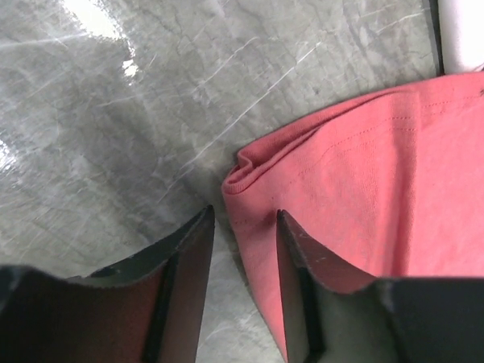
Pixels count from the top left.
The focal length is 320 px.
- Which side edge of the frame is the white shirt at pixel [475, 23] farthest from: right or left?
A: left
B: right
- A
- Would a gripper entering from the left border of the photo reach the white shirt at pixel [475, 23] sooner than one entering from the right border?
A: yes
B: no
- B
